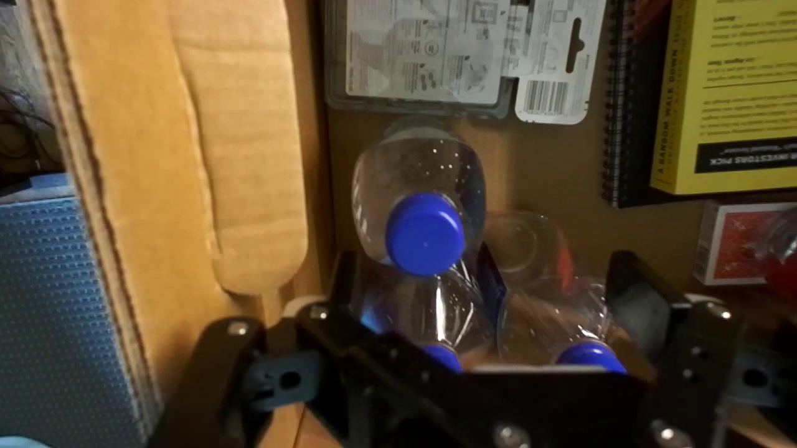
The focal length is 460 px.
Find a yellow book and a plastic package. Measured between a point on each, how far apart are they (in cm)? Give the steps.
Yellow book: pixel (726, 132), depth ≈ 29.3 cm
Plastic package: pixel (413, 51), depth ≈ 29.1 cm
Difference in the image plane ≈ 20.7 cm
Depth difference = 29.3 - 29.1 = 0.2 cm
Straight-line distance = sqrt(difference in the image plane^2 + depth difference^2) = sqrt(20.7^2 + 0.2^2) = 20.7 cm
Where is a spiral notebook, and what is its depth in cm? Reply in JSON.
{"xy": [637, 44], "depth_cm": 30.6}
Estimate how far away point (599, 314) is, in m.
0.234
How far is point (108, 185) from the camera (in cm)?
9.0
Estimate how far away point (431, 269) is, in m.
0.177
